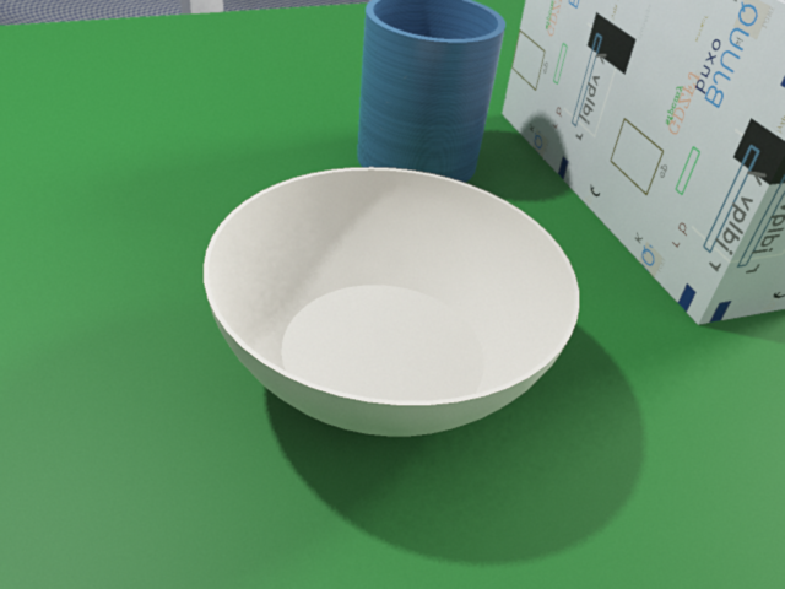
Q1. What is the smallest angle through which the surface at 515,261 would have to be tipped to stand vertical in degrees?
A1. 25

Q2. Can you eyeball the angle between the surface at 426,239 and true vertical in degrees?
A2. 34

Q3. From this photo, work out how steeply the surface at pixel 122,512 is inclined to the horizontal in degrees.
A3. 0

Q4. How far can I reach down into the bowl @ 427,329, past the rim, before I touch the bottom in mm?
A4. 48

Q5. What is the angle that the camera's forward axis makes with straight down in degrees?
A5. 50

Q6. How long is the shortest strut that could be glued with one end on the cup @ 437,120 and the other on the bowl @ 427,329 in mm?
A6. 74

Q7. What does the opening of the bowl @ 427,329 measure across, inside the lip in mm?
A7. 142

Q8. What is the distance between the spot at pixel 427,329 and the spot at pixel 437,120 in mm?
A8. 136

